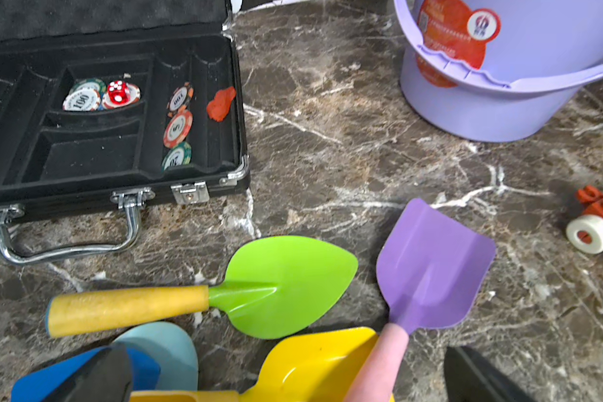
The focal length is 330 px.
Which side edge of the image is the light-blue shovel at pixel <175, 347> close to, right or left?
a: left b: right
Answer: a: left
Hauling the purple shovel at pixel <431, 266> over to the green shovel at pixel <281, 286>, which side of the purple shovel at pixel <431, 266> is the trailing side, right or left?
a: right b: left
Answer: a: right
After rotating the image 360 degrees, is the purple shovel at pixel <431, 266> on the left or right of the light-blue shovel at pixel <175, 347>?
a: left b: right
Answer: b: right
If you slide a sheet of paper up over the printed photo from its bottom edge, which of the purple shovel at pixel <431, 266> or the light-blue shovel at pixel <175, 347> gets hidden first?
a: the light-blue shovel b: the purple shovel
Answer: a: the light-blue shovel
